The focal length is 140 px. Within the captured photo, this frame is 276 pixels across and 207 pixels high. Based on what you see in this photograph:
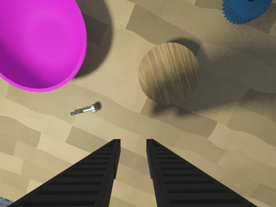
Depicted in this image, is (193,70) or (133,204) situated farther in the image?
(133,204)

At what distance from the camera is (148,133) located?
0.153m

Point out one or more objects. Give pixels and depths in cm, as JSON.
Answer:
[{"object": "gear", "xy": [244, 10], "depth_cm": 11.3}, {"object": "cylinder", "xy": [168, 73], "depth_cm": 11.6}, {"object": "bolt", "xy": [81, 111], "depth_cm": 14.4}, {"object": "bowl", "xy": [41, 43], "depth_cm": 13.4}]

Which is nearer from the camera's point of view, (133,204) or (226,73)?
(226,73)

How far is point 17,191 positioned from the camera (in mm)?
179

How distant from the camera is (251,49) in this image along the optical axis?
0.130 meters

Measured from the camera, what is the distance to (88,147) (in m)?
0.160

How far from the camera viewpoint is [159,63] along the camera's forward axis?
0.115 metres

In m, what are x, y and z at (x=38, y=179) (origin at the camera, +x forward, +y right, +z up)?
(0.173, -0.127, -0.097)

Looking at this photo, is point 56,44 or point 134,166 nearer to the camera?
point 56,44

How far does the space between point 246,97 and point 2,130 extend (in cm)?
27.6

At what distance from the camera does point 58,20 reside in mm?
129

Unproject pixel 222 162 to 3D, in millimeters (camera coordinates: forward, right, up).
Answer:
(157, 98, -68)

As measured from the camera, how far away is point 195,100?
143mm

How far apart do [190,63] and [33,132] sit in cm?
18.5

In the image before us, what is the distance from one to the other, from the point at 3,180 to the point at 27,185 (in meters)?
0.033

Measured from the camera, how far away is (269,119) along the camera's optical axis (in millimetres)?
143

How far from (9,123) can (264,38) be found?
283 millimetres
